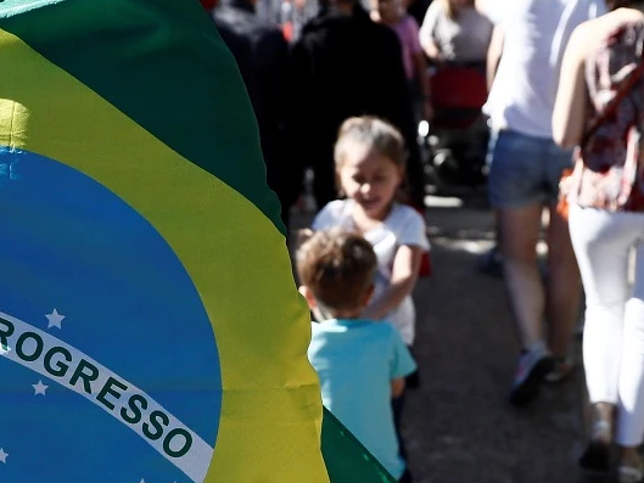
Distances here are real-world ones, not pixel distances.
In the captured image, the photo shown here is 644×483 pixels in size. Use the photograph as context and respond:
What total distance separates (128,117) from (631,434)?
4.14m

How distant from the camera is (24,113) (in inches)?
86.1

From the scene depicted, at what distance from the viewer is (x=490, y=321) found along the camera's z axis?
8.82 metres

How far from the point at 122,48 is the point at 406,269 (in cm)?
289

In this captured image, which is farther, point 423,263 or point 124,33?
point 423,263

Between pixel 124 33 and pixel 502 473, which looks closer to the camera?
pixel 124 33

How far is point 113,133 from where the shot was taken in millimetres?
2207

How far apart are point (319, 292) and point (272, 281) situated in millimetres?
2045

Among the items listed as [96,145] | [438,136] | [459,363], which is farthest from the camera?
[438,136]

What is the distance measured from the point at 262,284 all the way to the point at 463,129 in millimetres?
10364

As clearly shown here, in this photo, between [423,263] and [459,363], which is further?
[459,363]

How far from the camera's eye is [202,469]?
222cm

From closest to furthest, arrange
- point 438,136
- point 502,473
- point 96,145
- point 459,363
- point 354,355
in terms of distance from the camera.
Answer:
point 96,145
point 354,355
point 502,473
point 459,363
point 438,136

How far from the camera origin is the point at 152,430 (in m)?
2.19

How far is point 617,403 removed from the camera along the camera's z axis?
6.11m

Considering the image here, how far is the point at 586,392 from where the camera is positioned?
6709mm

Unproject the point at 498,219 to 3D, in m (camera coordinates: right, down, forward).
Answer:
(0.79, -0.10, 7.32)

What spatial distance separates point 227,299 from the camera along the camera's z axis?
2241 millimetres

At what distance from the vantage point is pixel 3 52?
2.20 m

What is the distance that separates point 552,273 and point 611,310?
50.7 inches

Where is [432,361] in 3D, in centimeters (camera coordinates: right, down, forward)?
(54, 59, 799)

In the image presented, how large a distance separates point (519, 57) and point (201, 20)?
4.83 m

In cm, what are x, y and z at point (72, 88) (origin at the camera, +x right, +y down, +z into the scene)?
(-33, -20, 220)
